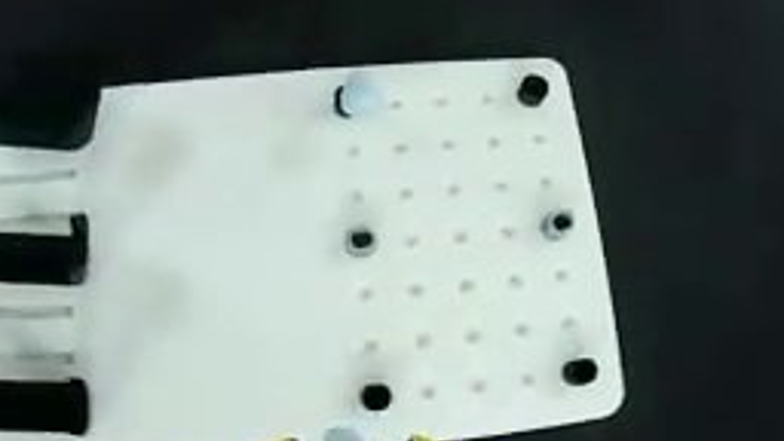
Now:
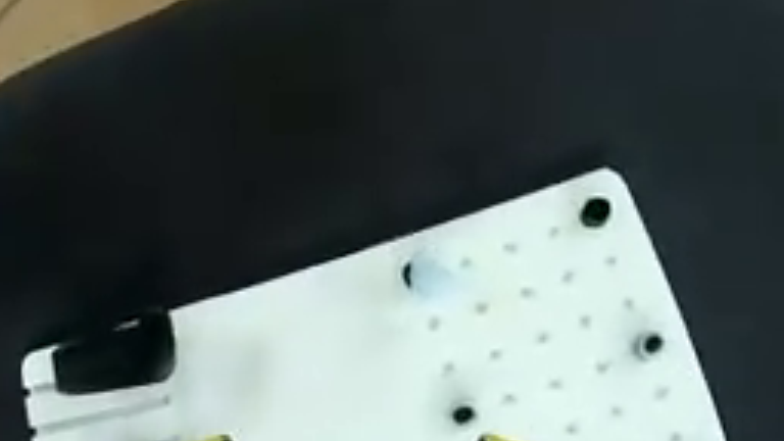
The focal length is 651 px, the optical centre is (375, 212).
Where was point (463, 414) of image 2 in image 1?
[363, 240]
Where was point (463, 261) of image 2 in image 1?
[394, 103]
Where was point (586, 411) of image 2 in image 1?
[484, 273]
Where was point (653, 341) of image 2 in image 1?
[563, 220]
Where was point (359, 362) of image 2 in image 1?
[271, 170]
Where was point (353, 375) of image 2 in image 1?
[262, 180]
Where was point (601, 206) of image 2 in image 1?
[539, 85]
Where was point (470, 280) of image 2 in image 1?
[396, 121]
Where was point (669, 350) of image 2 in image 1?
[576, 234]
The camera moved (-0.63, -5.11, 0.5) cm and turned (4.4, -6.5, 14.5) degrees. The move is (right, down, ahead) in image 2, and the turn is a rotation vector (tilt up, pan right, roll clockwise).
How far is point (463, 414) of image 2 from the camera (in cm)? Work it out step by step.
Same point in image 1: (363, 240)
Lens distortion: too large to triangulate
Depth ~ 24.1 cm
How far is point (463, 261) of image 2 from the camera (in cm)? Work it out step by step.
Same point in image 1: (394, 103)
Lens distortion: small
Without the rotation = (394, 103) rotated by (-4.4, 6.5, -14.5) degrees = (445, 142)
Shift in y = 142 - 261 = -119 px
Pixels from centre = 142 - 212 = -70 px
Depth = (focal length * move down - pixels from centre * move ahead) / shift = (651 * (-5.11) - (-70) * 0.5) / (-119) = (-3326.61 - (-35)) / (-119) = -3291.61 / (-119) = 27.7 cm
